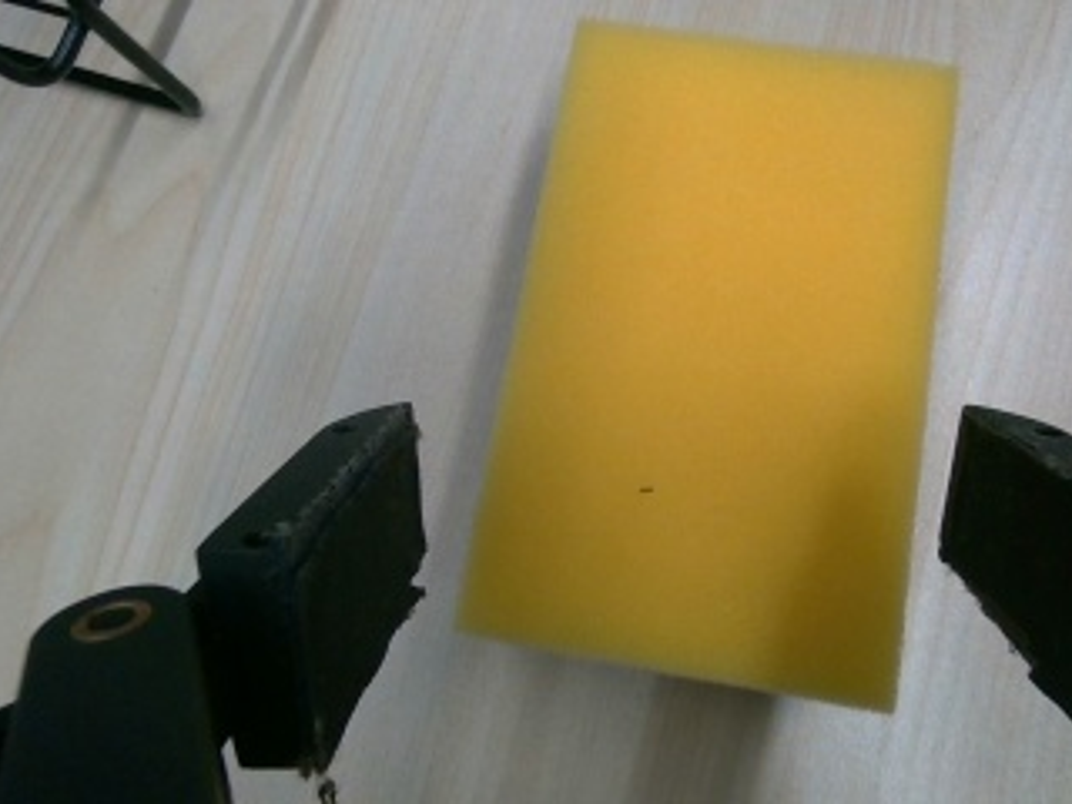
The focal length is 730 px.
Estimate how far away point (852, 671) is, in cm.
11.1
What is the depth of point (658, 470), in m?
0.118
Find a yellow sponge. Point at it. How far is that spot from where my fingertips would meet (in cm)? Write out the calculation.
Where the fingertips would meet: at (682, 450), depth ~ 11.4 cm
Yellow sponge: at (701, 494), depth ~ 11.7 cm
Ahead = object depth - fingertip depth = 11.7 - 11.4 = 0.3 cm
Right of the fingertips ~ 0.3 cm
Down from the fingertips ~ 0.7 cm
Straight-line distance = sqrt(ahead**2 + right**2 + down**2) = sqrt(0.3**2 + 0.3**2 + 0.7**2) = 0.8 cm
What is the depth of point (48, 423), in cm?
15.7
